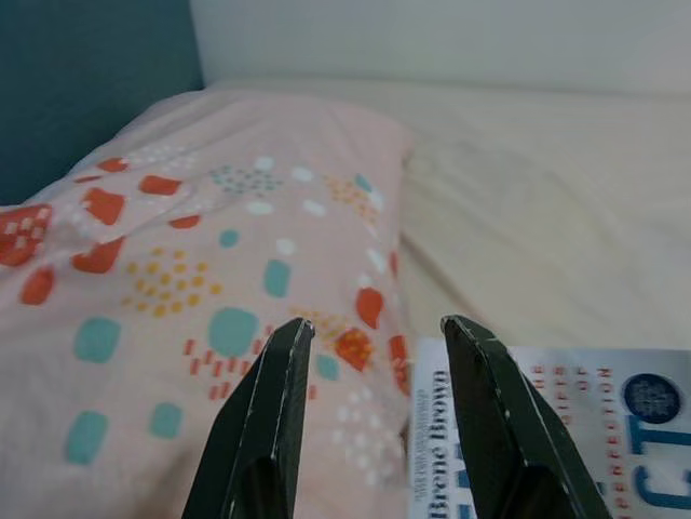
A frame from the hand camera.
please estimate depth for the spot at pixel (281, 274)
Reply in plain English.

In camera coordinates, the spot at pixel (281, 274) has a depth of 29.1 cm.

please estimate depth for the spot at pixel (282, 23)
Reply in plain English.

In camera coordinates, the spot at pixel (282, 23) has a depth of 86.5 cm.

please estimate depth for the spot at pixel (536, 167)
Reply in plain English.

In camera coordinates, the spot at pixel (536, 167) has a depth of 67.7 cm.

please estimate depth for the spot at pixel (488, 436)
Reply in plain English.

In camera coordinates, the spot at pixel (488, 436) has a depth of 8.1 cm.

please estimate depth for the spot at pixel (191, 443)
Reply in plain English.

In camera coordinates, the spot at pixel (191, 443) has a depth of 21.7 cm.

please estimate depth for the spot at pixel (54, 163)
Reply in plain English.

In camera coordinates, the spot at pixel (54, 163) has a depth of 50.0 cm.

How far back from the lens is the spot at pixel (488, 451)? Reply in plain English.

Relative to the camera, the spot at pixel (488, 451) sits at a depth of 8.0 cm.

Calculate the distance from the spot at pixel (536, 167) to the spot at pixel (488, 451). Reply in plain English.

The straight-line distance between the spot at pixel (536, 167) and the spot at pixel (488, 451) is 67.4 cm.

